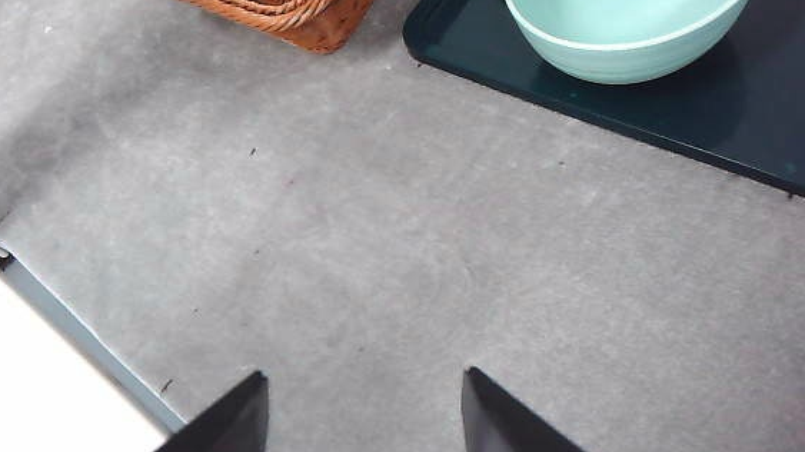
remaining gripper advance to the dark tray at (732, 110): 212 mm.
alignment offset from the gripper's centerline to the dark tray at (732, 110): 180 mm to the right, then 15 mm up.
